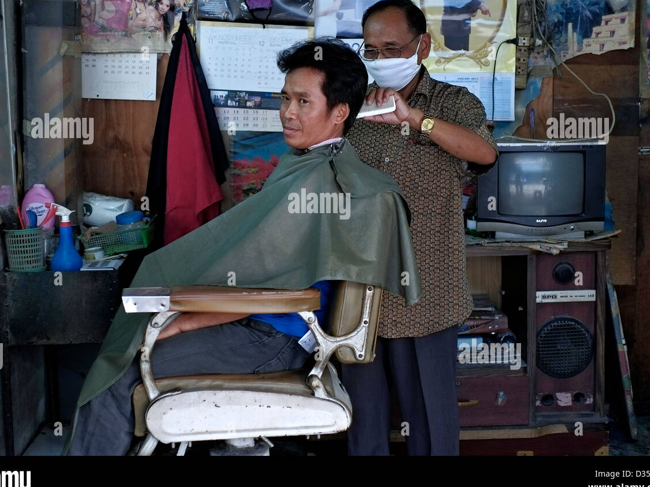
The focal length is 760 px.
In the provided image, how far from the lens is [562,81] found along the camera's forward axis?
10.7 ft

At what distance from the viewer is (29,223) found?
9.23 feet

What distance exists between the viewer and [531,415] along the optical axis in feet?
9.66

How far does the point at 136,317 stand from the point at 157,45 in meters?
1.51

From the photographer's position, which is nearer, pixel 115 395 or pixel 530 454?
pixel 115 395

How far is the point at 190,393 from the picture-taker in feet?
5.75

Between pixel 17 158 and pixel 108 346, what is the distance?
1.25m

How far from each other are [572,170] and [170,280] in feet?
5.45

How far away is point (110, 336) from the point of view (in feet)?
6.68

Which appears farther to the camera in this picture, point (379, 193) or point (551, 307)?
point (551, 307)

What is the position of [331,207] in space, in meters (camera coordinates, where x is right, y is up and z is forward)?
(0.02, 0.09, 2.00)

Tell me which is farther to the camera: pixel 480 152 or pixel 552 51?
pixel 552 51

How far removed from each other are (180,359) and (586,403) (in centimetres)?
181

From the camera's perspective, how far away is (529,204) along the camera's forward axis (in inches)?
116

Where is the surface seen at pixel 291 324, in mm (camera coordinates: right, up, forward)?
(-87, -209, 1948)

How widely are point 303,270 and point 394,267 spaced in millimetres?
234

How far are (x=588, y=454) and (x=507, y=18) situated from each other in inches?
70.8

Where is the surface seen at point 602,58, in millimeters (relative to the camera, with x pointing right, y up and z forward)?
(1195, 800, 3270)

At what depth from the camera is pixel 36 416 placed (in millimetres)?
3044

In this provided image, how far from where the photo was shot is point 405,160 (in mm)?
2149

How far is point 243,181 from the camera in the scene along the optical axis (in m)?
3.25
